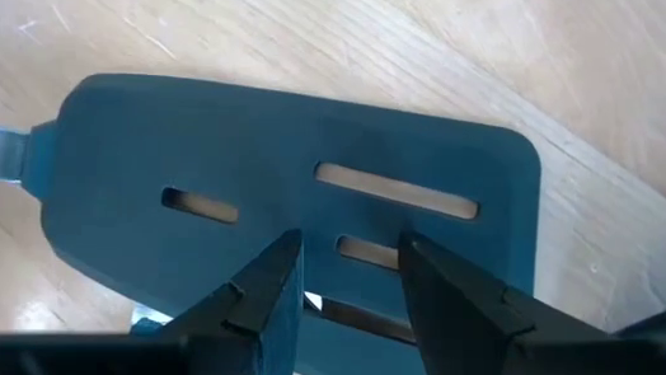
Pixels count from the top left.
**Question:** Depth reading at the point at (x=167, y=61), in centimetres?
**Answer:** 11.3

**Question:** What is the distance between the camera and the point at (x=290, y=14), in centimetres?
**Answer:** 10.3

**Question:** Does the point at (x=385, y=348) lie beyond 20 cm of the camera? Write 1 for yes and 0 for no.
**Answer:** 0

